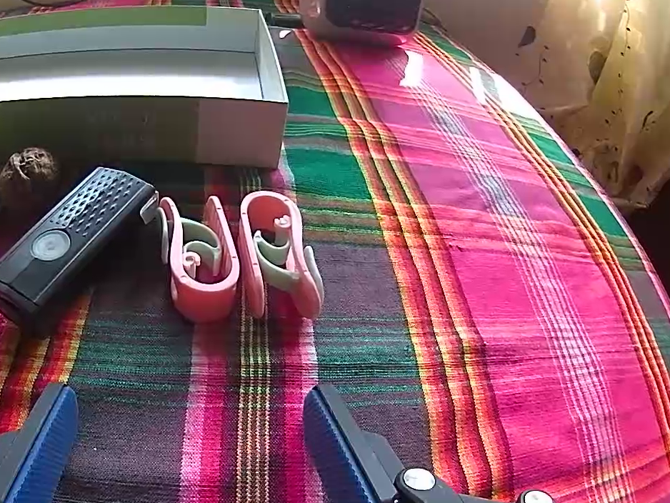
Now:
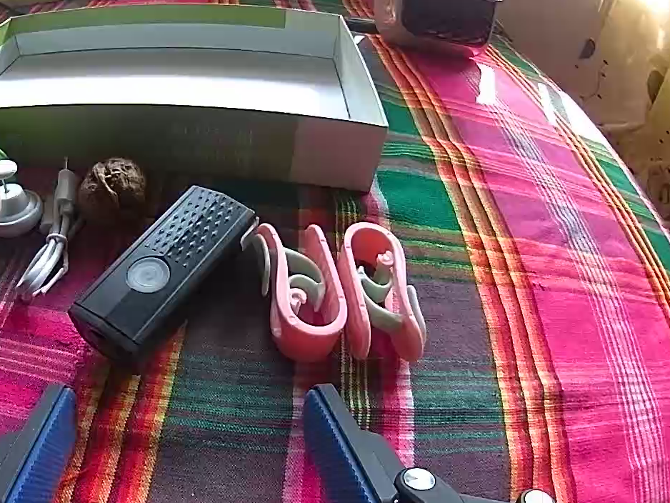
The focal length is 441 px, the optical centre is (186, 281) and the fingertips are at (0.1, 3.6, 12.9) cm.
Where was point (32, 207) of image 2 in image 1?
out of view
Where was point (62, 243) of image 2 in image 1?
out of view
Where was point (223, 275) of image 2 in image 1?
[125, 246]
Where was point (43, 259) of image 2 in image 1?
out of view
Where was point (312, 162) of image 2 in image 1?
[211, 139]
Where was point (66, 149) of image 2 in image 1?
out of view
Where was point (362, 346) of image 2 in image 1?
[257, 303]
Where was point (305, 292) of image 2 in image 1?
[199, 255]
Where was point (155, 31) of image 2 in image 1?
[85, 35]
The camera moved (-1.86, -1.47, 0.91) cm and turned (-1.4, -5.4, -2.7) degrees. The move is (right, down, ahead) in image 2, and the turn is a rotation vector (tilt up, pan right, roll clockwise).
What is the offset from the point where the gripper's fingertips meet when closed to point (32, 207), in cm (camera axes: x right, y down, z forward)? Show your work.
In image 1: out of view, so can't triangulate
Depth by eye ≈ 16.6 cm
Right of the camera ≈ -6.1 cm
Down from the camera ≈ -2.9 cm
From the fingertips = (right, down, depth) − fingertips = (-6.1, -2.9, 16.6) − (0.1, 3.6, 12.9) = (-6.2, -6.5, 3.7) cm
Between the fingers? no
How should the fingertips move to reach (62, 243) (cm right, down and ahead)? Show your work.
In image 1: out of view, so can't triangulate
Depth by eye ≈ 15.9 cm
Right of the camera = (x − centre x) × depth ÷ focal length = (62 − 186) × 15.9 ÷ 441 = -4.5 cm
Down from the camera = (y − centre y) × depth ÷ focal length = (243 − 281) × 15.9 ÷ 441 = -1.4 cm
From the fingertips = (right, down, depth) − fingertips = (-4.5, -1.4, 15.9) − (0.1, 3.6, 12.9) = (-4.6, -5.0, 3.0) cm
Between the fingers? no
